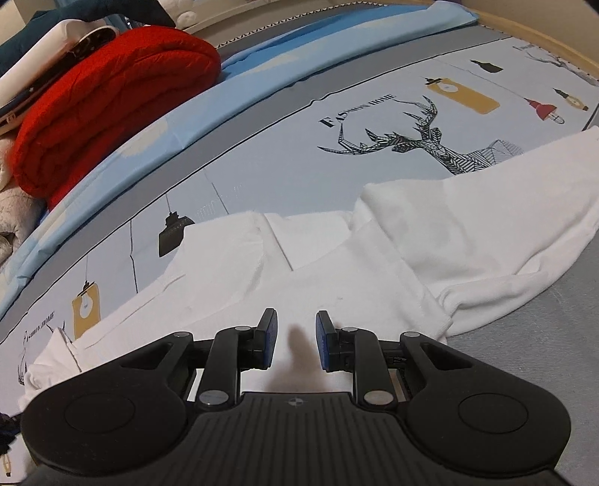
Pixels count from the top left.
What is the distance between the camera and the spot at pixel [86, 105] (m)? Maybe 0.411 m.
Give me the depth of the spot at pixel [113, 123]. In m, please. Close to 0.492 m.
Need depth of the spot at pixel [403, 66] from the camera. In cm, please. 40.9 cm, roughly.
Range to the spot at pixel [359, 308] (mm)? Roughly 169 mm.
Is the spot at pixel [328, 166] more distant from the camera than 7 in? Yep
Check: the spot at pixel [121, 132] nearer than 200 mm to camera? Nope
